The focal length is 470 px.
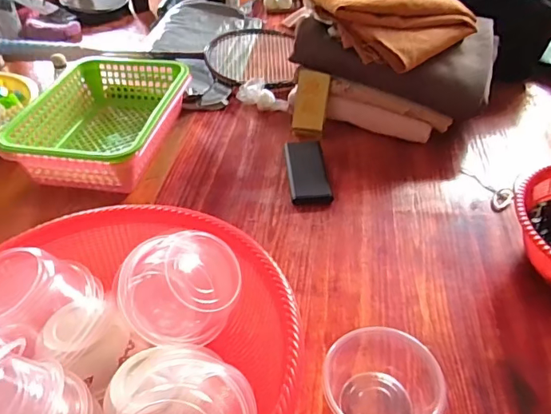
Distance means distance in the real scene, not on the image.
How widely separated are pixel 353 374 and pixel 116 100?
68.6 cm

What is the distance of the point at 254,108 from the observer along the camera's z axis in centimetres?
90.8

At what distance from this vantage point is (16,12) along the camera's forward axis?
1150mm

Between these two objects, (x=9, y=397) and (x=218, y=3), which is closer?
(x=9, y=397)

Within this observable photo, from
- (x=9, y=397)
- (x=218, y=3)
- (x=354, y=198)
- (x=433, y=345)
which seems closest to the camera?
(x=9, y=397)

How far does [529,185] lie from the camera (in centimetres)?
62.1

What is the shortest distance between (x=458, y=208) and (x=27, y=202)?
2.153 ft

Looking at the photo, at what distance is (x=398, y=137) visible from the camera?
2.663 ft

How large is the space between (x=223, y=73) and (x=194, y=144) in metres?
0.22

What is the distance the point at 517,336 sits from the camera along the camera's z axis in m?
0.54

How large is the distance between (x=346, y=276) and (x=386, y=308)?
6.6cm

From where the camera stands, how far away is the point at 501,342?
21.04 inches

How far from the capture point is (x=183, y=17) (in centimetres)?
115.5

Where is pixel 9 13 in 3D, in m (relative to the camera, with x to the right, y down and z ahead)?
(-0.621, -0.451, 1.130)

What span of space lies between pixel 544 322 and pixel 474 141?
379 millimetres

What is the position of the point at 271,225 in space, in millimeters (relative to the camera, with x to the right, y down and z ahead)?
(-5, 27, 683)

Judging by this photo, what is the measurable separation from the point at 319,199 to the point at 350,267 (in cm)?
12.9

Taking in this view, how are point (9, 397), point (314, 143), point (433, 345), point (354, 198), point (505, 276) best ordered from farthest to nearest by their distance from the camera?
point (314, 143)
point (354, 198)
point (505, 276)
point (433, 345)
point (9, 397)

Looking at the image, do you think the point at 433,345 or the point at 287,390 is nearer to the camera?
the point at 287,390

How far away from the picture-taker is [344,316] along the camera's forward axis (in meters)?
0.57

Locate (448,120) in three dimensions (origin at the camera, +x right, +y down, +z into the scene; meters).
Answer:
(0.291, -0.146, 0.788)

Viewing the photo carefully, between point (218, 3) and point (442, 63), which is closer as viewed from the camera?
point (442, 63)

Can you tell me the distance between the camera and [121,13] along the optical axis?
1249mm
